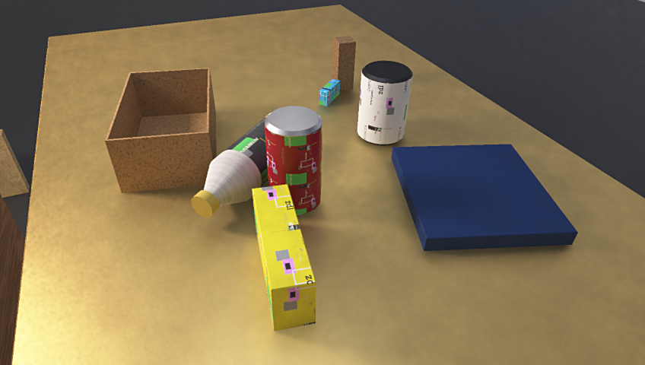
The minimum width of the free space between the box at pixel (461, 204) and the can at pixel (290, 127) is 11.1 cm.
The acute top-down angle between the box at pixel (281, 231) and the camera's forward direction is 14°.
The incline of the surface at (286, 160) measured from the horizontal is 90°.
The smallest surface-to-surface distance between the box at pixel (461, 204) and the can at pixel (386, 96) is 3.3 cm.
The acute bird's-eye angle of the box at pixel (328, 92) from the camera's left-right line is 64°.
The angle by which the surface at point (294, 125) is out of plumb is 90°.
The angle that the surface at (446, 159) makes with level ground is 0°.
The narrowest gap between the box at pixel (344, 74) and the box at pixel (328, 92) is 0.7 cm.
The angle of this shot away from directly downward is 53°.
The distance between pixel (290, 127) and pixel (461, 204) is 23.1 cm.
